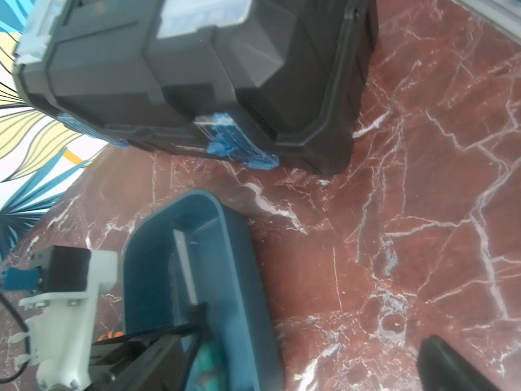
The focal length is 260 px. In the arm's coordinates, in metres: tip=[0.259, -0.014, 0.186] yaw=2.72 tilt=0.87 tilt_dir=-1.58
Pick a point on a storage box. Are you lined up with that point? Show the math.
Storage box: at (240, 277)
Spot straight below the gripper: (379, 314)
Error right in the picture: about -0.119 m
Error up in the picture: about 0.030 m
Picture right, in the arm's axes = (cos(yaw), sin(yaw)) = (cos(2.72), sin(2.72)) = (-0.912, 0.409)
Picture up, in the arm's axes = (-sin(yaw), cos(yaw)) = (-0.409, -0.912)
Move = error right * picture right + error up * picture up = -0.119 * (-0.912, 0.409) + 0.030 * (-0.409, -0.912) = (0.096, -0.076) m
Goal = tip + move = (0.259, -0.014) + (0.096, -0.076) = (0.355, -0.090) m
Length of the move = sqrt(0.096^2 + (-0.076)^2) = 0.122 m
Lined up (within 0.02 m)? 0.122 >= 0.02, so no
